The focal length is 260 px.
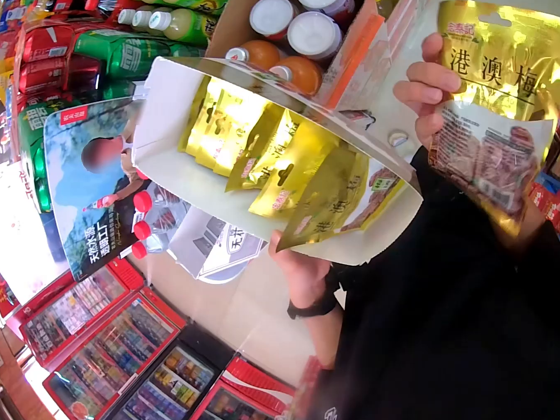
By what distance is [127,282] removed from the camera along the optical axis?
275.8cm

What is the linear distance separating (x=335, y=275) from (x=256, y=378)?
279.8 cm

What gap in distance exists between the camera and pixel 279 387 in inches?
94.01

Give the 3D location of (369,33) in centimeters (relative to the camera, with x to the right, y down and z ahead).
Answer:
(19.2, -40.3, 45.0)

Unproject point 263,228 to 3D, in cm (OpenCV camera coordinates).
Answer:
(-1.7, 1.9, 25.3)

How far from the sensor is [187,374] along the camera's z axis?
231.2 cm

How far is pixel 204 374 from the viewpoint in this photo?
91.55 inches

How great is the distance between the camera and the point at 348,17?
1.116 feet

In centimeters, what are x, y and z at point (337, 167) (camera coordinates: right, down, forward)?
(4.1, -3.1, 18.0)

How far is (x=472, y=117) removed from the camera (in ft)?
0.412

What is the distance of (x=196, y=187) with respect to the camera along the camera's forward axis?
250mm

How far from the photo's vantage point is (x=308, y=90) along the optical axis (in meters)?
0.377

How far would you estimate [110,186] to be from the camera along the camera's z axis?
1.063 feet
